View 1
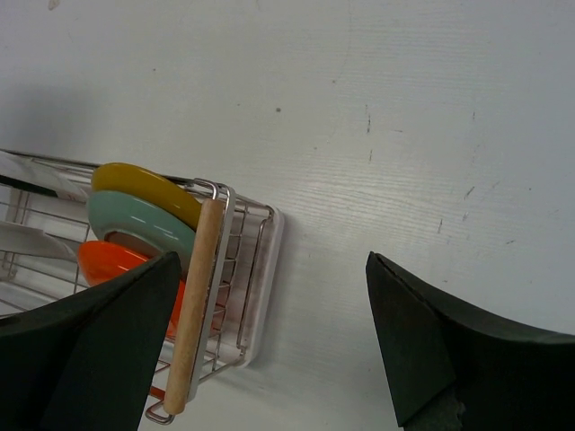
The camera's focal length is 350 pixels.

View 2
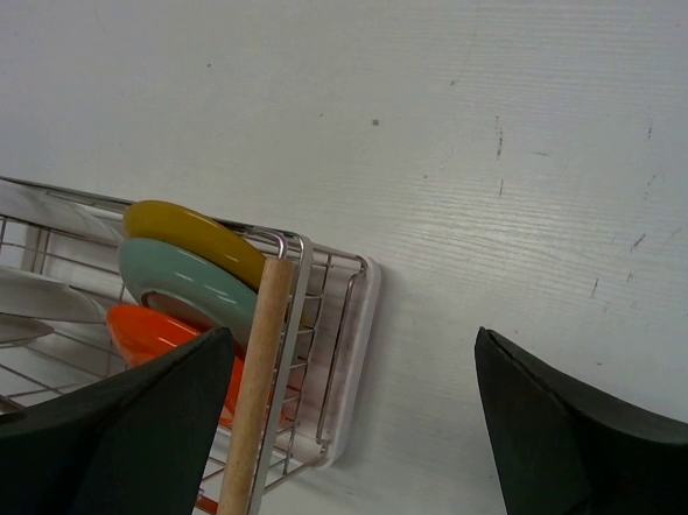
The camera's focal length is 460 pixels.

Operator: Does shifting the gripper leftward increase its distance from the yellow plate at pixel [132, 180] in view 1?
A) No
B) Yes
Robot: A)
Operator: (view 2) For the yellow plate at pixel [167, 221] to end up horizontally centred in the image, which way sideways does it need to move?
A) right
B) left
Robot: A)
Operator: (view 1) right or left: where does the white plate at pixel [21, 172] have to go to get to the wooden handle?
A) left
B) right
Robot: B)
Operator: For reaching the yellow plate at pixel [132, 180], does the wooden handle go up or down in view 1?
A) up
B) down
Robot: A)
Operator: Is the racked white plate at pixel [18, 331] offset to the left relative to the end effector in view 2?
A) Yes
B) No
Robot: A)
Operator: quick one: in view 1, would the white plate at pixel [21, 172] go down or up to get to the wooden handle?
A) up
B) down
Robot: B)
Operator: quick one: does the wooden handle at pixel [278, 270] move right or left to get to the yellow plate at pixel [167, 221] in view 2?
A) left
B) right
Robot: A)
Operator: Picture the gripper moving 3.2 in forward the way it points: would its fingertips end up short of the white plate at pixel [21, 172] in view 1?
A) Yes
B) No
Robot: A)
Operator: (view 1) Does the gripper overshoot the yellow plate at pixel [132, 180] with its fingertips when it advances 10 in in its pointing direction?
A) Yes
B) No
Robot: A)
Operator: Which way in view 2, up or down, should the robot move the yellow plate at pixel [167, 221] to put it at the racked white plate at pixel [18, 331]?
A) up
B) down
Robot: B)
